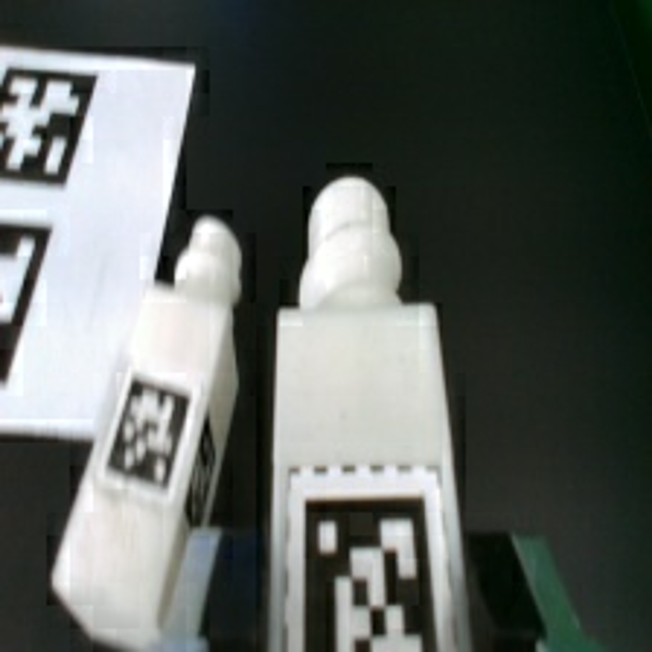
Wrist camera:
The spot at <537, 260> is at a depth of 21.5 cm.
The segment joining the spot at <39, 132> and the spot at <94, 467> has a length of 13.7 cm.
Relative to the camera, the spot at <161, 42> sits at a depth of 25.6 cm.
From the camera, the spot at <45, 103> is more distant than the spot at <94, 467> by 9.4 cm.
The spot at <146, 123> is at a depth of 23.4 cm.
